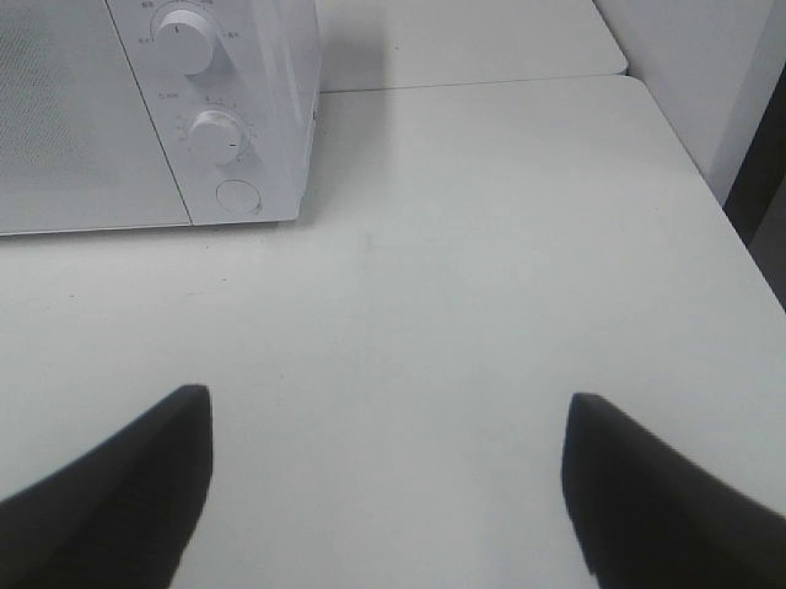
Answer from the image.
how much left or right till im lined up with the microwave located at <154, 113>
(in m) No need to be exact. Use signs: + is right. -0.17
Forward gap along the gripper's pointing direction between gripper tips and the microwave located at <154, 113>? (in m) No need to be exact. 0.36
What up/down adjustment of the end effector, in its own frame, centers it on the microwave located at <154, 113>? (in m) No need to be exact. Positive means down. -0.02
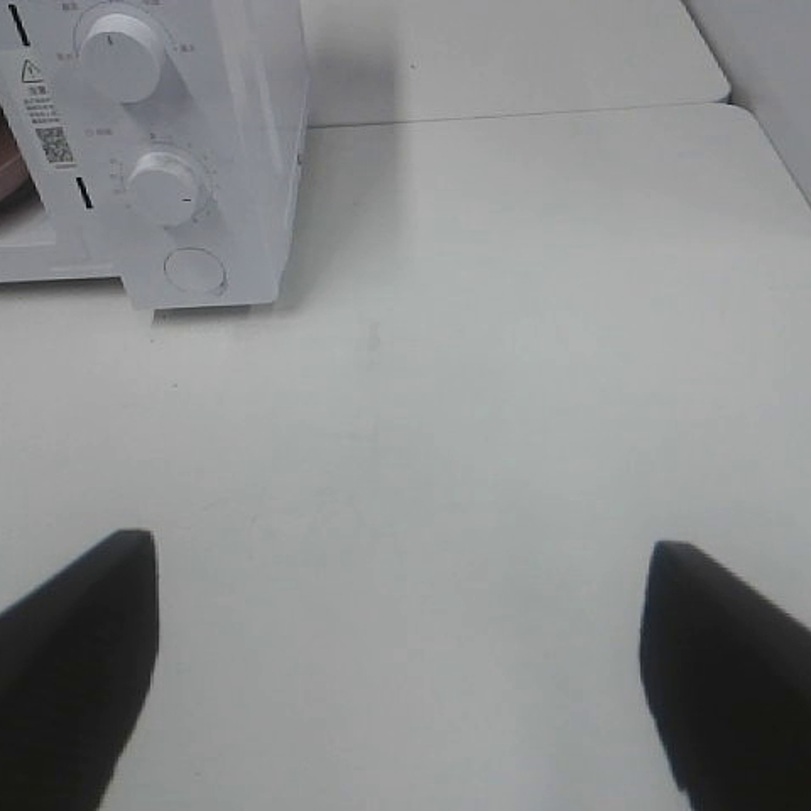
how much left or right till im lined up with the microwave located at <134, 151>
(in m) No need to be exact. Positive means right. -0.14
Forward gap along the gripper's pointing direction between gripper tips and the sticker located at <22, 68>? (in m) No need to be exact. 0.34
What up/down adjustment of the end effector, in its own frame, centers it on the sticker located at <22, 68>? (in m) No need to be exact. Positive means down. -0.06
